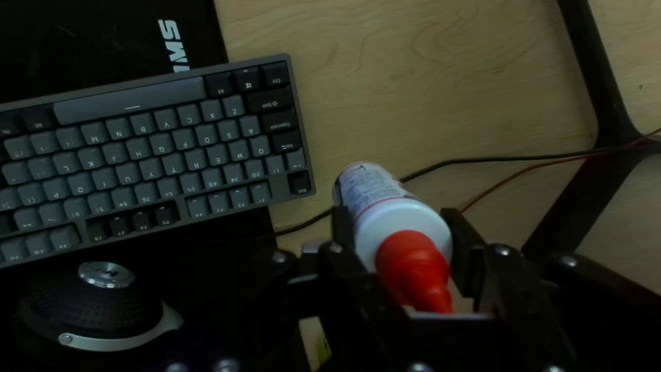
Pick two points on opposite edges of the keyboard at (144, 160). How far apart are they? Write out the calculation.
True size ≈ 13.3 cm
Opposite edges: (129, 81), (158, 231)
Size in pixels = √((158 - 129)² + (231 - 81)²) = 153 px
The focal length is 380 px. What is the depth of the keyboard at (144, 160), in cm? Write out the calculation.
Depth = focal length · true size / size in pixels = 380 · 13.3 / 153 = 33.0 cm
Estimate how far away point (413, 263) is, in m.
0.14
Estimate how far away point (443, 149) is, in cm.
41.9
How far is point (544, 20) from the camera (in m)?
0.39
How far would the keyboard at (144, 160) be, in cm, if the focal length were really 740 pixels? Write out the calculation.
Depth = focal length · true size / size in pixels = 740 · 13.3 / 153 = 64.3 cm
